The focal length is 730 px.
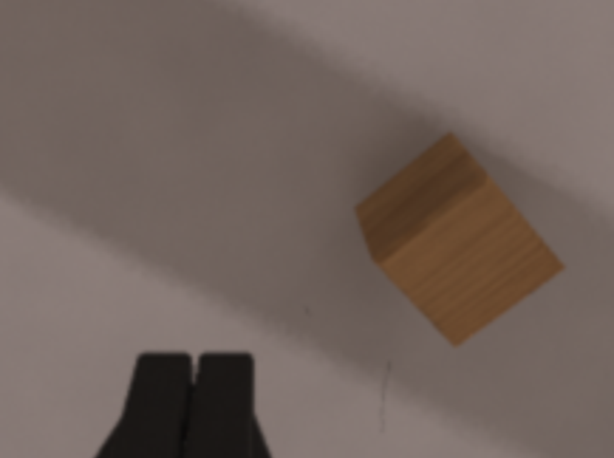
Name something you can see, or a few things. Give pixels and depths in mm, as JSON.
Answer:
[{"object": "cube", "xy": [454, 241], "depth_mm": 167}]

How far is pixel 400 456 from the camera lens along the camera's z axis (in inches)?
9.25

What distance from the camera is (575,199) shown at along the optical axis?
201 mm

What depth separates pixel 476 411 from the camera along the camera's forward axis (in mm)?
230

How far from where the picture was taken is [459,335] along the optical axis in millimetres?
178

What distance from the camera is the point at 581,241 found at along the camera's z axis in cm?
20.7

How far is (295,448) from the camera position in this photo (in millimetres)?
230

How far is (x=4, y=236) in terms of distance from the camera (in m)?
0.19

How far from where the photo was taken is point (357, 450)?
23.3 cm
